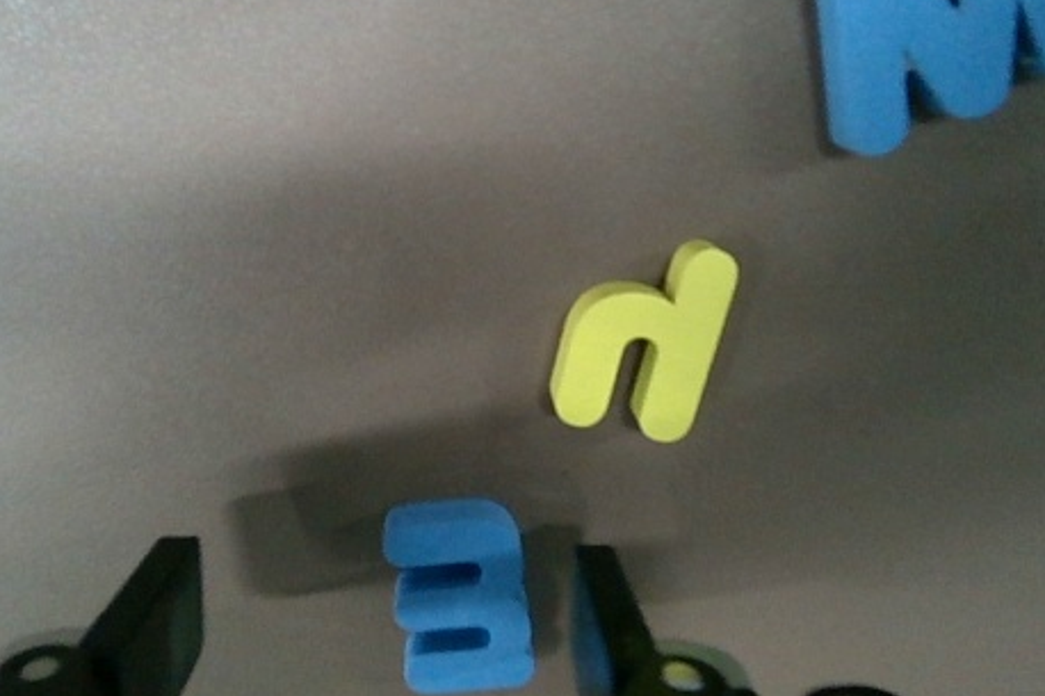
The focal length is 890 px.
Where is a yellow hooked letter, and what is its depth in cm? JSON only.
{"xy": [655, 341], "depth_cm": 14.1}
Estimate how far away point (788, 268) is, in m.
0.145
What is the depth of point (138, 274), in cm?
14.8
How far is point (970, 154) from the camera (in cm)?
13.9
